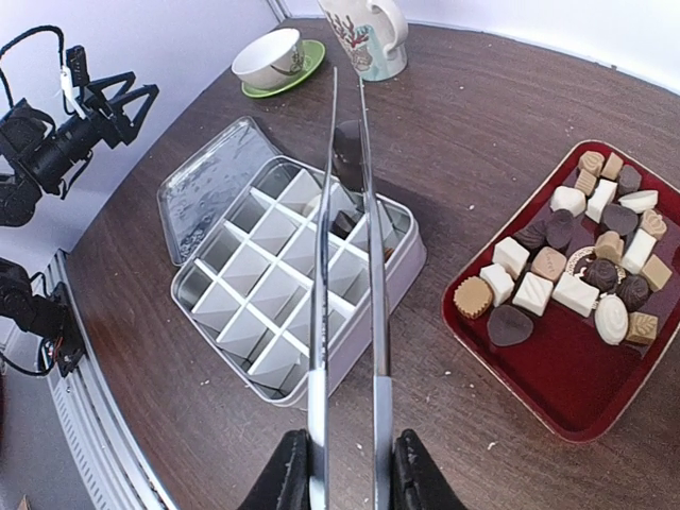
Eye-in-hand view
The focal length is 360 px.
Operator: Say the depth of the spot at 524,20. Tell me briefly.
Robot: Around 15.6 in.
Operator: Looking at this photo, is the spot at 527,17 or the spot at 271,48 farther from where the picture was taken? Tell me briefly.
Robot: The spot at 271,48.
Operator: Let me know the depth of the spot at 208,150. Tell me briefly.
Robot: It's 19.9 in away.
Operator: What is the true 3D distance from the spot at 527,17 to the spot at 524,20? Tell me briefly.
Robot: Looks like 0.3 in.
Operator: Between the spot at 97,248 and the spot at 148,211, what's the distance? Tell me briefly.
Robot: Estimated: 5.4 in.
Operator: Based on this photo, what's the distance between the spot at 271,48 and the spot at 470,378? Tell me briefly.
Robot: That's roughly 21.8 in.
